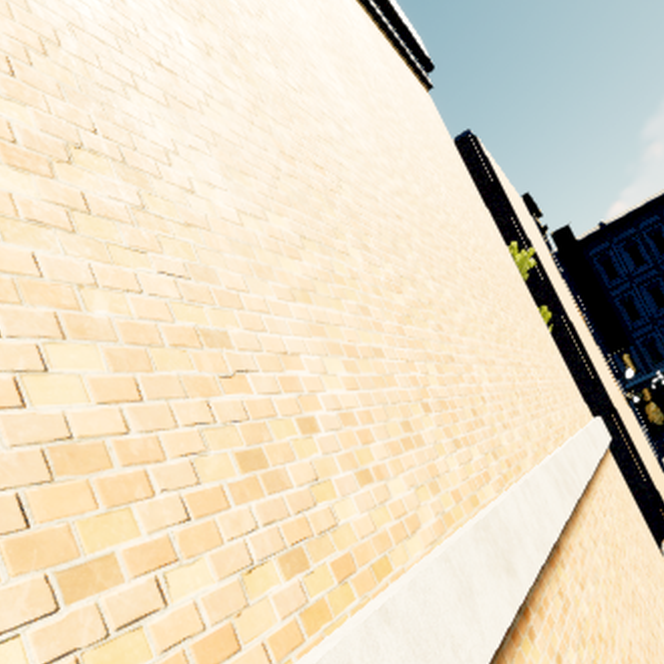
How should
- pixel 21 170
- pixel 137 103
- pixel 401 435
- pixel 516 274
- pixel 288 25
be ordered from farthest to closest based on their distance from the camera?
pixel 516 274, pixel 288 25, pixel 401 435, pixel 137 103, pixel 21 170

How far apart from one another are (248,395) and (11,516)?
0.81 metres

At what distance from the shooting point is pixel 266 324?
7.06 feet

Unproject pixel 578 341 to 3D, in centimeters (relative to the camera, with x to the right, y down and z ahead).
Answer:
(649, 27, 1612)

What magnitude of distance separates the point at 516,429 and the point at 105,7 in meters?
3.46

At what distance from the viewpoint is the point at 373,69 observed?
6.76 meters

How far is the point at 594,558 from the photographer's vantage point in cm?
465

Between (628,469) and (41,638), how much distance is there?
53.9 ft

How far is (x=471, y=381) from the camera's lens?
406cm

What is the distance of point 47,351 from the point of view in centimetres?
136

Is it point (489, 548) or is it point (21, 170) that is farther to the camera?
point (489, 548)

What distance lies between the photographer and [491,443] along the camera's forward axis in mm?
3750

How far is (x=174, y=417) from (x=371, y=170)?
329 cm

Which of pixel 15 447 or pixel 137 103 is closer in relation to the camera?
pixel 15 447

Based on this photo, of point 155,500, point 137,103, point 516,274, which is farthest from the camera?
point 516,274

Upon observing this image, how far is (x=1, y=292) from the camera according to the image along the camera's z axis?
52.8 inches

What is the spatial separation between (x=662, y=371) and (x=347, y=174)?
3958 centimetres

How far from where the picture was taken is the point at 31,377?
50.8 inches

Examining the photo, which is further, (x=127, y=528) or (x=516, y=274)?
(x=516, y=274)

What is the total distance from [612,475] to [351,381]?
679 centimetres

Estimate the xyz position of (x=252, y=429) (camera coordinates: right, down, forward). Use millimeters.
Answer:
(-205, 273, 1787)

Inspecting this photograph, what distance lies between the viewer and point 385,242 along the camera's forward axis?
154 inches

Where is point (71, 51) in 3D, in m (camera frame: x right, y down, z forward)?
(-0.72, -0.78, 2.02)
